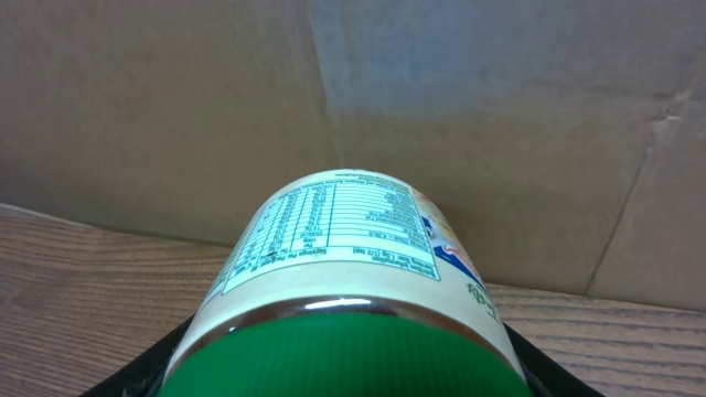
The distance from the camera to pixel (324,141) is 21 cm.
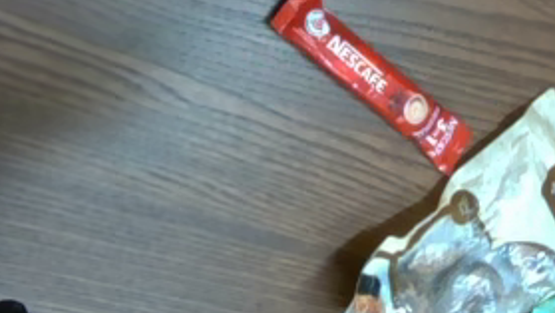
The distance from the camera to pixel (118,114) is 35 cm.
